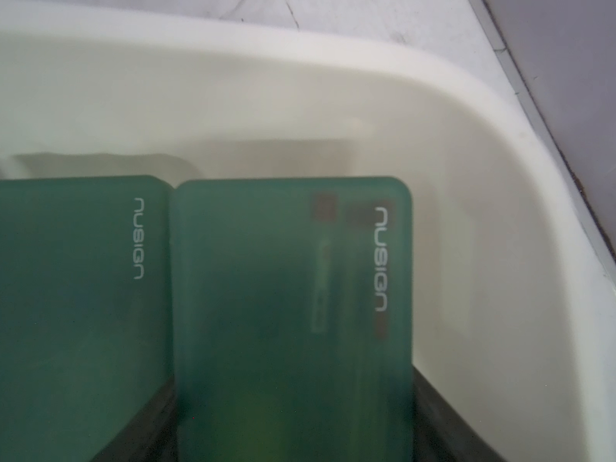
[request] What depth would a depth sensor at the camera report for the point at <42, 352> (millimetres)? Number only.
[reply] 80
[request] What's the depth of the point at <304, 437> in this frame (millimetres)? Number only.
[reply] 69
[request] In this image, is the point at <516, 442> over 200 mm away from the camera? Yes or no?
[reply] No.
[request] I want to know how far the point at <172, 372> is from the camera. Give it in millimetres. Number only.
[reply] 86
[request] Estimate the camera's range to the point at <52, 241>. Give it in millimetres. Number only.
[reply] 83
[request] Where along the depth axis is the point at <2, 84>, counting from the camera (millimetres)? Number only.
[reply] 65
